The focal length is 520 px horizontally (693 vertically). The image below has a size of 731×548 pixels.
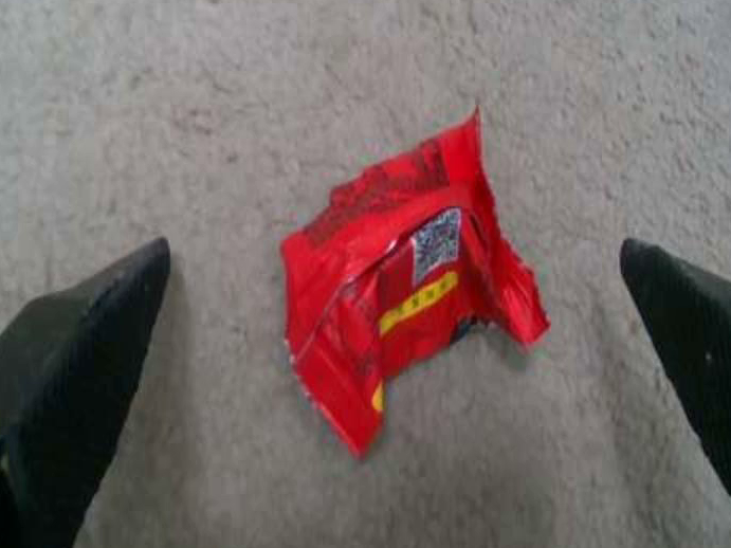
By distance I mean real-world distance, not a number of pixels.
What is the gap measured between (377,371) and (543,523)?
0.05 meters

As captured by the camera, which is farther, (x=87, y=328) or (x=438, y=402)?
(x=438, y=402)

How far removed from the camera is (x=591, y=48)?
0.18 meters

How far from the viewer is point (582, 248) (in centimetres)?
15.4

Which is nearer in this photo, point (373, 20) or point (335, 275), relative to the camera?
point (335, 275)

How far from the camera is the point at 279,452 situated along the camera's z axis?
120mm

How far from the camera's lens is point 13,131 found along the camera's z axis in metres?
0.12

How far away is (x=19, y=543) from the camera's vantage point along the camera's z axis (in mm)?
69

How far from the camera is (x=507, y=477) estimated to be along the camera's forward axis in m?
0.13

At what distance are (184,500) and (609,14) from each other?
179 millimetres

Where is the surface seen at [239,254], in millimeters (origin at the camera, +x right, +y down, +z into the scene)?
(-32, -4, 129)

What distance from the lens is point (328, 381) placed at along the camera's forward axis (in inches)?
4.51

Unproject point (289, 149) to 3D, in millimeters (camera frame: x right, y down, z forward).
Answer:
(-21, -25, 140)

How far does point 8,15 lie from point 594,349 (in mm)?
172

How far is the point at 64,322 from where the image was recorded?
0.275 feet

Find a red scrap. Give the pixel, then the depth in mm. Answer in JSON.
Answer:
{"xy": [407, 291], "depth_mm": 119}

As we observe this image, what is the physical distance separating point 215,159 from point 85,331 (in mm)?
59

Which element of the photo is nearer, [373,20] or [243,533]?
[243,533]
